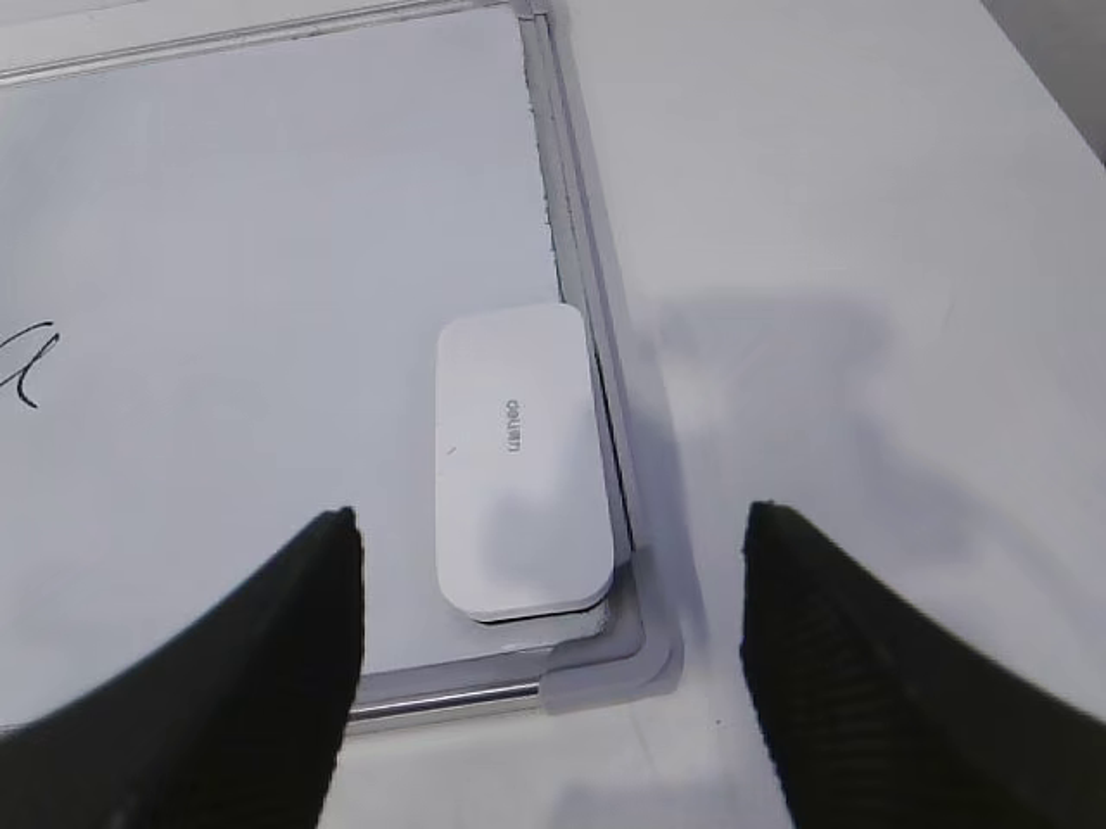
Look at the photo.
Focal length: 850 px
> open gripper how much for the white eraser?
About 58 millimeters.
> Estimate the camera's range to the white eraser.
It's 292 millimeters away.
